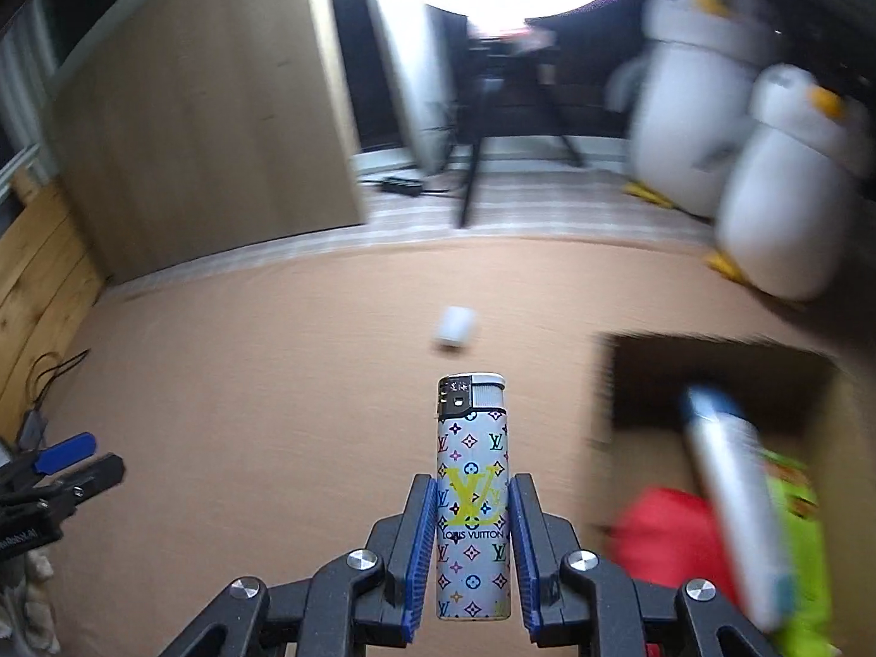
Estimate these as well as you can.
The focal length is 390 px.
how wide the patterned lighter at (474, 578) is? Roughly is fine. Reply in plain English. To fit around the patterned lighter at (474, 578), the fingers should spread 0.02 m.
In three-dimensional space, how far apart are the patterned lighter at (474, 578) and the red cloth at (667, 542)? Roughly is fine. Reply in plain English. The distance of the patterned lighter at (474, 578) from the red cloth at (667, 542) is about 0.10 m.
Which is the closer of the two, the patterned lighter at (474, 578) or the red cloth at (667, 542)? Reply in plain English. Between the patterned lighter at (474, 578) and the red cloth at (667, 542), the one closer to the camera is the patterned lighter.
